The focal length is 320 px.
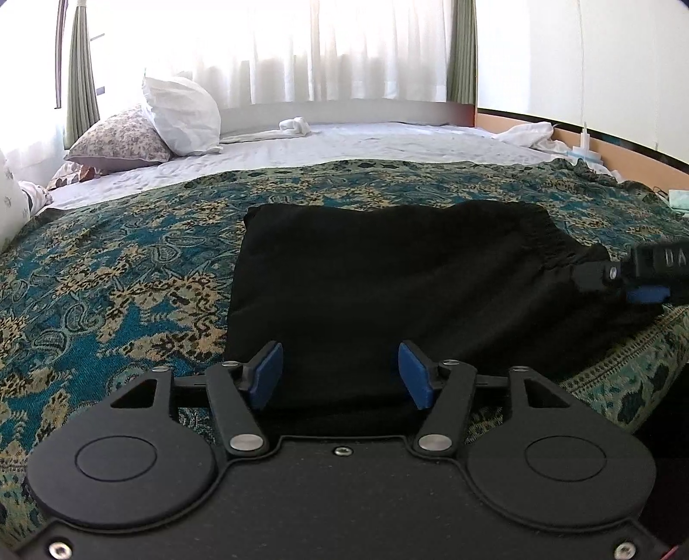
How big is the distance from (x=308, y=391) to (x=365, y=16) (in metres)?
1.87

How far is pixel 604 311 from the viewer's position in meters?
0.16

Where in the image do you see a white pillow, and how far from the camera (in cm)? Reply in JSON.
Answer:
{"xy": [183, 116], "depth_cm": 88.1}

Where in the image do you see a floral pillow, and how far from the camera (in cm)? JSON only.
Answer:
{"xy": [121, 138], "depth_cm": 83.3}

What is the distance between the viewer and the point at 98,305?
221mm

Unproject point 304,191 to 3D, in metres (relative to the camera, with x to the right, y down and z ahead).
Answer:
(-0.058, -0.121, 0.480)

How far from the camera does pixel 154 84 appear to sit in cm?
77.7

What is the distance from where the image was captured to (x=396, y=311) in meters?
0.19

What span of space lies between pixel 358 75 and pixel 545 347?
174.4 centimetres

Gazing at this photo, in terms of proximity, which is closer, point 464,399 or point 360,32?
point 464,399

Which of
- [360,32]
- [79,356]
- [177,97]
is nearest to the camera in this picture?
[79,356]

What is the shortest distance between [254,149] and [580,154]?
1122 mm

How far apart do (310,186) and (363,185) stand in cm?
8.5

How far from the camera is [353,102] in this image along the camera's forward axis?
1565 mm

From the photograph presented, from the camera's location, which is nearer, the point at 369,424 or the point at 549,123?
the point at 369,424

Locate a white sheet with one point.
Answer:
[366, 142]

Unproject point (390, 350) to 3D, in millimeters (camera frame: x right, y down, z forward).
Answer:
(25, 42, 167)

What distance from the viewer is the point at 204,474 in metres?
0.05

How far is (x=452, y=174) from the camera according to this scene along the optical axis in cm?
58.9

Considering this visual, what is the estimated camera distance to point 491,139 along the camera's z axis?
1076 millimetres
